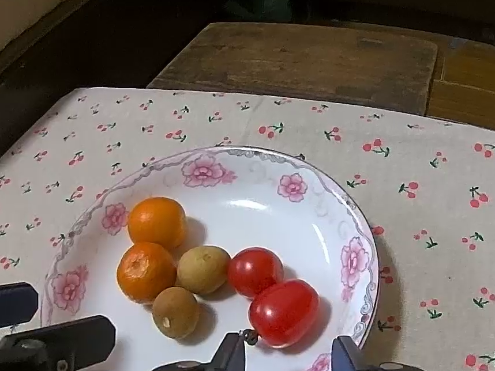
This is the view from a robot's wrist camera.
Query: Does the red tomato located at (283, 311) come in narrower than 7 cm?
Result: yes
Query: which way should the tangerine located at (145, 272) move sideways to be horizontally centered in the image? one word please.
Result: right
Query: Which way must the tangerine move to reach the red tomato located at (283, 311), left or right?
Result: right
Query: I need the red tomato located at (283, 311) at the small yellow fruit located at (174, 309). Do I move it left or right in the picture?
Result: left
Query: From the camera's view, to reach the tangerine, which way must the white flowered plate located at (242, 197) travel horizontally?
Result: left
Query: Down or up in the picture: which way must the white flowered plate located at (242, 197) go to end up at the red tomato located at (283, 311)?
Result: down
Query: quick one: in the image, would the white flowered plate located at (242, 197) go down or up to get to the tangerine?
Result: down
